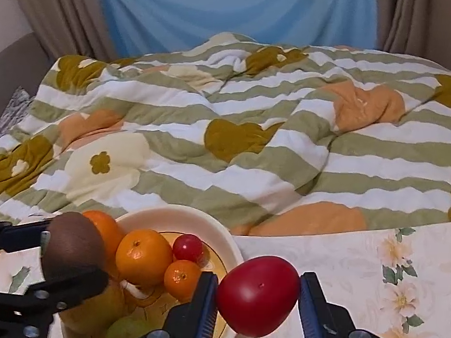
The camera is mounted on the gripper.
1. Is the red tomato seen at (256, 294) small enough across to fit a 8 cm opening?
yes
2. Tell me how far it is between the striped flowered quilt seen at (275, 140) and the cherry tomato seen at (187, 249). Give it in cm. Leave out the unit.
39.1
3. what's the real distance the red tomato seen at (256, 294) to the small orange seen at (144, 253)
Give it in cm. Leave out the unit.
19.2
